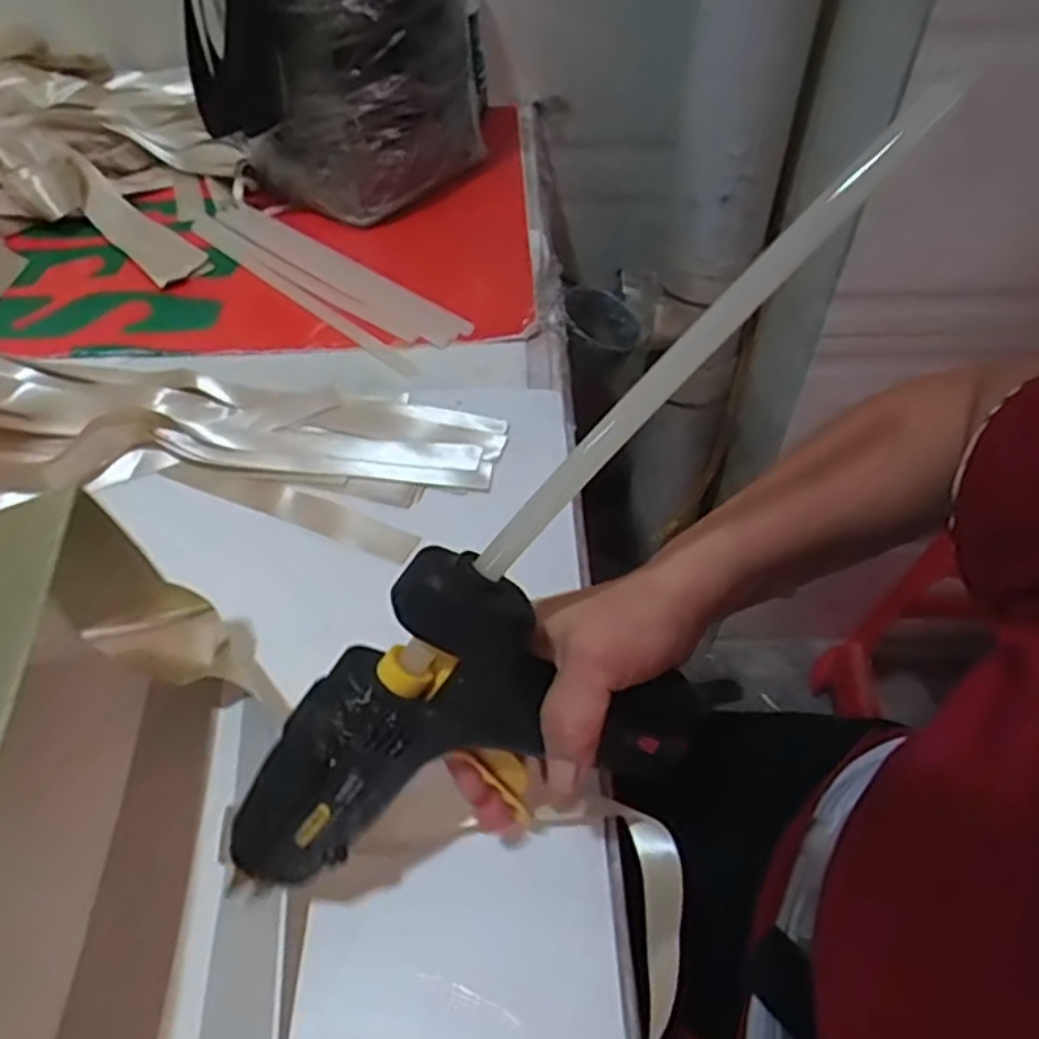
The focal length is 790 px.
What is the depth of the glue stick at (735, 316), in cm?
26.1
